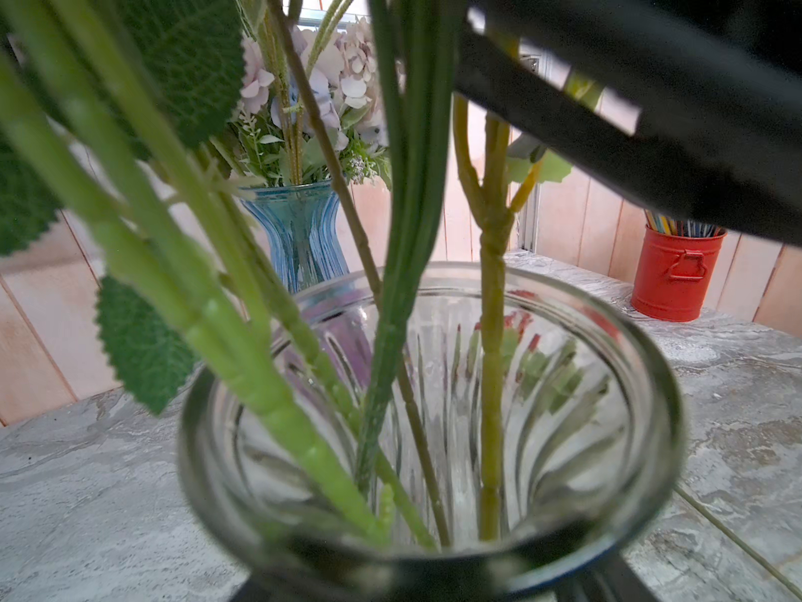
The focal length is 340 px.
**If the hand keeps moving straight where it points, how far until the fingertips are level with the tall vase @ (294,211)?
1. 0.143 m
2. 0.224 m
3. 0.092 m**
2

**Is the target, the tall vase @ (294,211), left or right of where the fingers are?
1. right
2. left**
2

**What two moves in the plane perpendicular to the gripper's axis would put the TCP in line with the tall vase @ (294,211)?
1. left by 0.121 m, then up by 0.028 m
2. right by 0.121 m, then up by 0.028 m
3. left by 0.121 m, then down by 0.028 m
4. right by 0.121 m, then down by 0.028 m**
1

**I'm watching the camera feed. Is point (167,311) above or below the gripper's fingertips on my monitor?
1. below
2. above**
2

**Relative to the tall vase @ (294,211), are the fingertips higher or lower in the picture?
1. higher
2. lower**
2

